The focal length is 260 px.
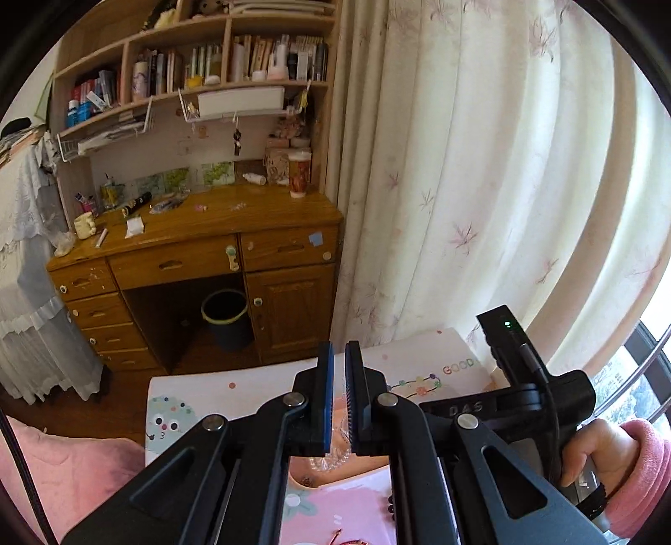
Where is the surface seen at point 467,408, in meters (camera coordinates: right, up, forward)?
(0.082, -0.076, 0.130)

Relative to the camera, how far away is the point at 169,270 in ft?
2.41

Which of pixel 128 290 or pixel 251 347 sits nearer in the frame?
pixel 128 290

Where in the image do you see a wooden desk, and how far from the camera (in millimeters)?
(197, 239), 710 millimeters

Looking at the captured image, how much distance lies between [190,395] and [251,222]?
1.798ft

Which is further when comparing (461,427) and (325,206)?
(325,206)

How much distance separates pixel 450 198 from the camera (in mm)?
383

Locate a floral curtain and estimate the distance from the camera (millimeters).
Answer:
(482,188), 352 millimeters

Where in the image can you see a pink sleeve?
[646,473]

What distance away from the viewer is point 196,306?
4.351 feet

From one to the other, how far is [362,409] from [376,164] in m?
0.63

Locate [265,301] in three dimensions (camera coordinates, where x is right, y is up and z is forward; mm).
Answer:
(-259, -64, 948)

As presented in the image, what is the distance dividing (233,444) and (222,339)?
3.998ft

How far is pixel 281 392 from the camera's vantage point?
1.346 ft

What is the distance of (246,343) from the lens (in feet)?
3.97

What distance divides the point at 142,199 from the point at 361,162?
942mm

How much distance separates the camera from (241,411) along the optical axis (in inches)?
14.62

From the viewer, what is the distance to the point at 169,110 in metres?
0.78

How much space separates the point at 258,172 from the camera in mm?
1129

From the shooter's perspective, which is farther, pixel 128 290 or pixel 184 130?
pixel 184 130
